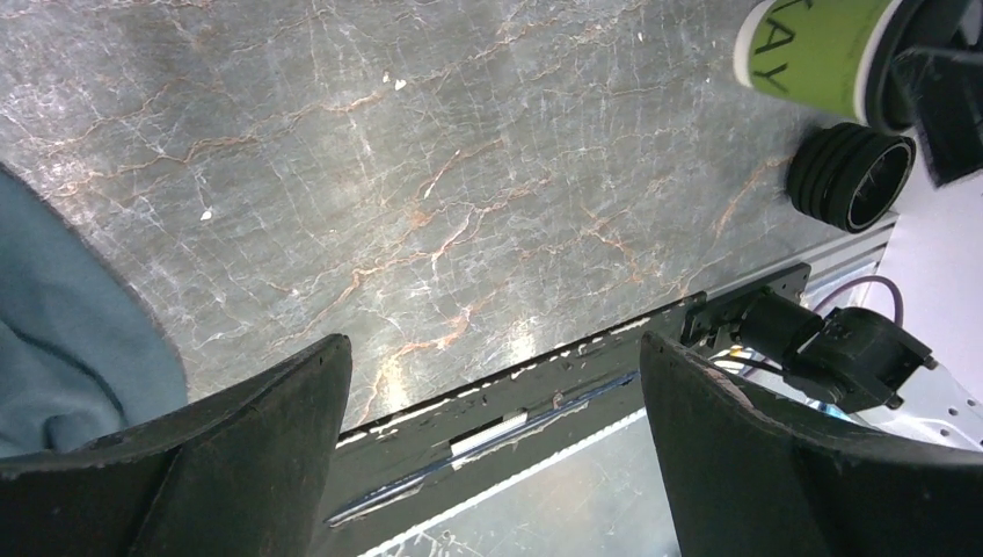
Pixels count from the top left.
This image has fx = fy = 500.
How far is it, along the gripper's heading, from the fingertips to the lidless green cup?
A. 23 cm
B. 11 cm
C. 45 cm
A
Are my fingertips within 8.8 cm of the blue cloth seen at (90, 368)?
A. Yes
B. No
B
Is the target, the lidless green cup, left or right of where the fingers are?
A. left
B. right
B
